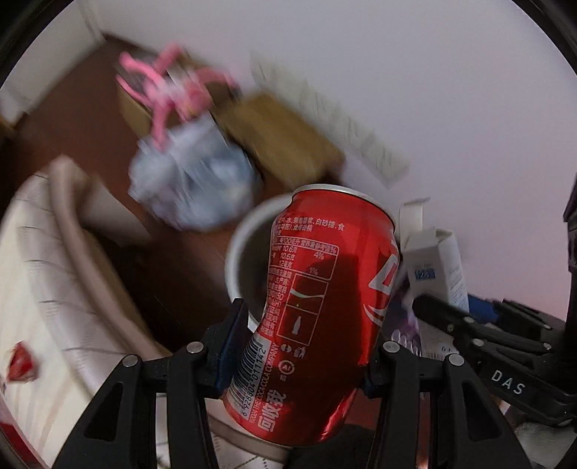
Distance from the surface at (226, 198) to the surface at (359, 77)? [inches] About 16.7in
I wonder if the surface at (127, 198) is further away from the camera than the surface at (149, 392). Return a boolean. True
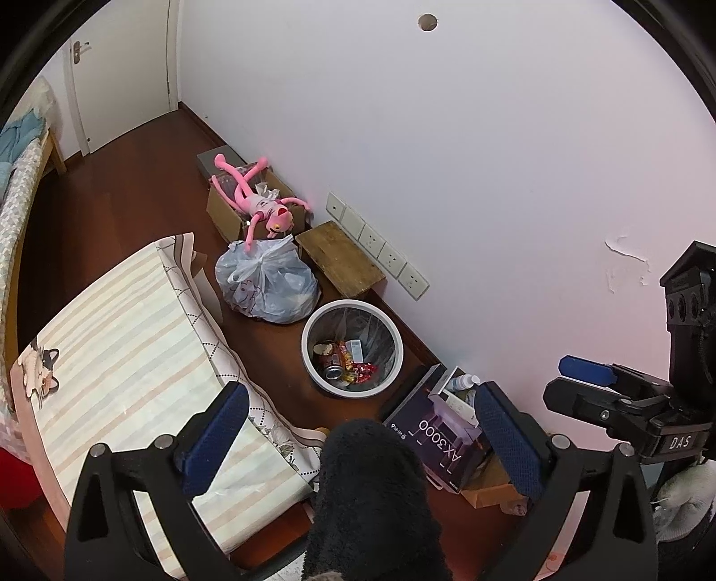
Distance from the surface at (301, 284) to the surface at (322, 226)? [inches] About 8.3in
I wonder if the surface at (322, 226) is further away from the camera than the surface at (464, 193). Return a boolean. True
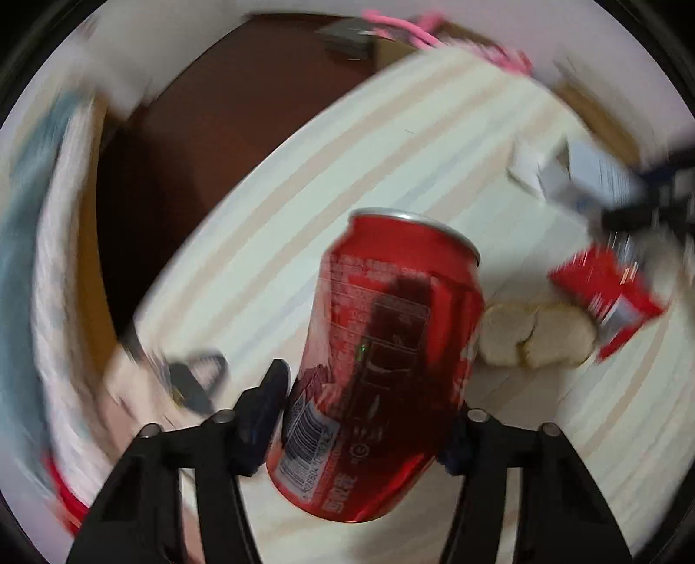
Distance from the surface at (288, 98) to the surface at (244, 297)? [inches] About 36.5in
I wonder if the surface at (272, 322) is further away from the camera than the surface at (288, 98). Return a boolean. False
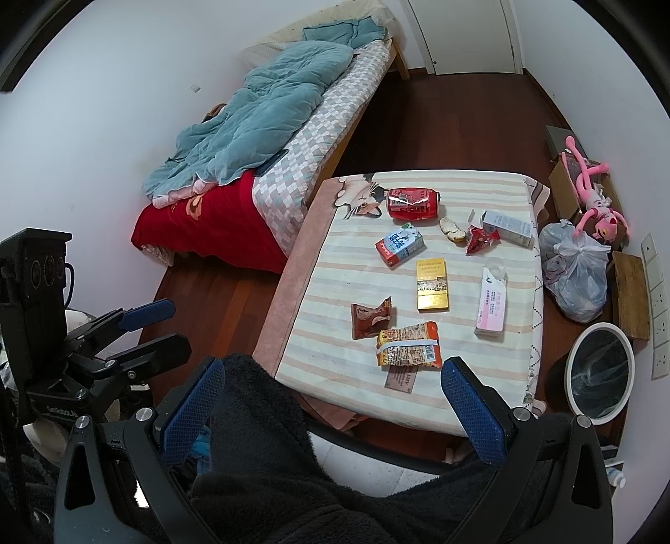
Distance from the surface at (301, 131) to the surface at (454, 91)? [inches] About 57.4in
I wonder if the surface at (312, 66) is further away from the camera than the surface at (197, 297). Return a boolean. False
